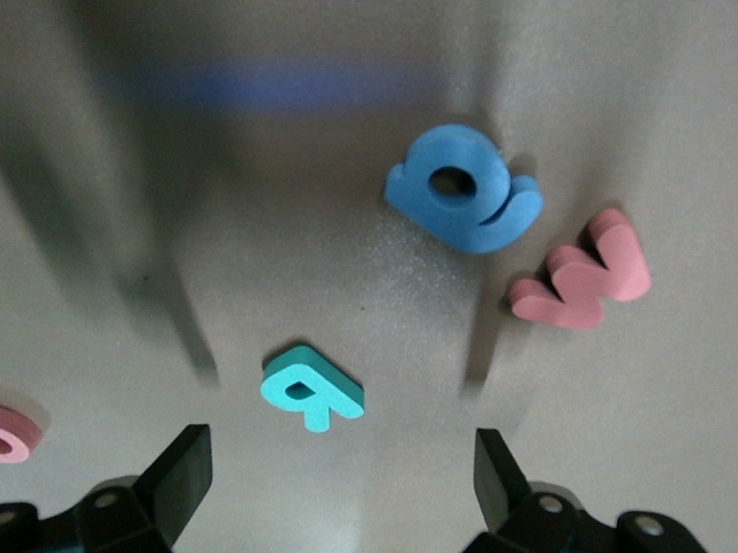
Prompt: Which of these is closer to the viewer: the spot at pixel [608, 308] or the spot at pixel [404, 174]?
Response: the spot at pixel [404, 174]

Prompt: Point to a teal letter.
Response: [311, 389]

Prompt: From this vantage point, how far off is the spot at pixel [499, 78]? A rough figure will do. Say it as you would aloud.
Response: ninety-one millimetres

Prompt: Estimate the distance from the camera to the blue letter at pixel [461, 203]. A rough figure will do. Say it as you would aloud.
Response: one hundred three millimetres

